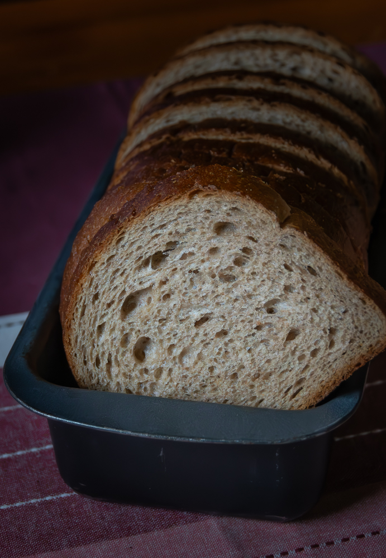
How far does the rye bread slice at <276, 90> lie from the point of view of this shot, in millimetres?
about 389 mm
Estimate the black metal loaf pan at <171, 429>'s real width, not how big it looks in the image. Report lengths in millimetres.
about 126 mm
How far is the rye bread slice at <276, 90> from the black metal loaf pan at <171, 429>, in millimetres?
about 164 mm
